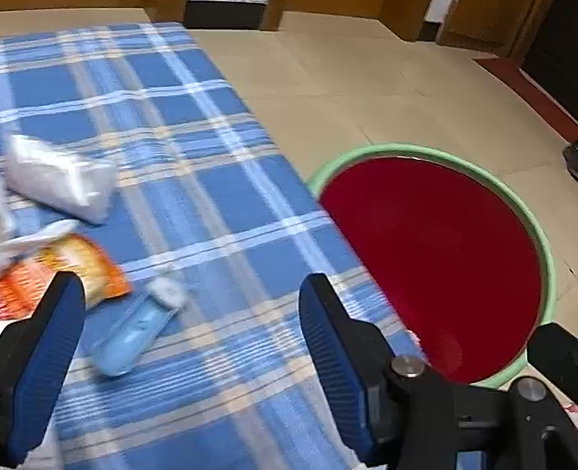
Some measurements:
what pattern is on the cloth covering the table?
plaid
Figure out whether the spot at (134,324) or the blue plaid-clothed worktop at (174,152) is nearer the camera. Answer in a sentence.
Of the spot at (134,324) and the blue plaid-clothed worktop at (174,152), the one nearer the lens is the spot at (134,324).
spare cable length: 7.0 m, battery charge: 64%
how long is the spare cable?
the spare cable is 7.0 m long.
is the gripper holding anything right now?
no, the gripper isn't holding anything.
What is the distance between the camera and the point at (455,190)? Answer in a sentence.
The distance from the camera to the point at (455,190) is 43.3 cm.
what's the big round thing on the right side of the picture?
a dark red tub with a green rim
